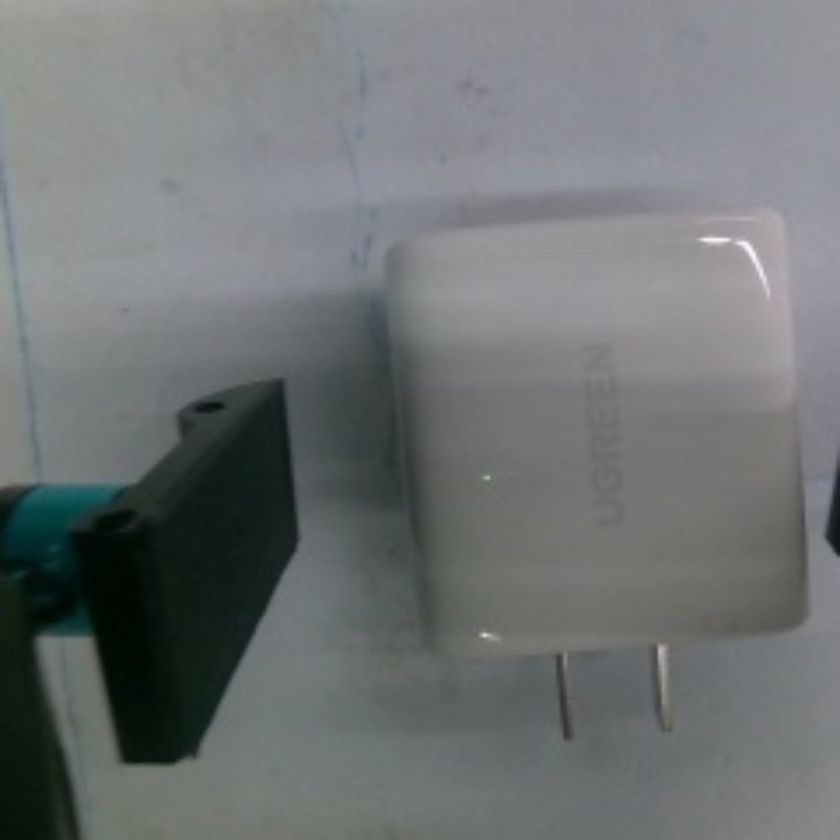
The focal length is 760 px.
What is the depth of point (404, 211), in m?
0.108
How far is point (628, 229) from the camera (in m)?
0.083
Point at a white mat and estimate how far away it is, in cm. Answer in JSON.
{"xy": [19, 211], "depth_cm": 11.1}
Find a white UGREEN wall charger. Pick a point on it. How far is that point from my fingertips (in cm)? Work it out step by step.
Where the fingertips would meet: pixel (566, 463), depth ≈ 11.2 cm
White UGREEN wall charger: pixel (596, 460), depth ≈ 8.4 cm
Forward = object depth − fingertip depth = 8.4 − 11.2 = -2.8 cm
Right of the fingertips ≈ 0.1 cm
Down from the fingertips ≈ -0.2 cm
Straight-line distance = √(forward² + right² + down²) = √((-2.8)² + 0.1² + (-0.2)²) = 2.8 cm
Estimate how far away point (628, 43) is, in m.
0.107
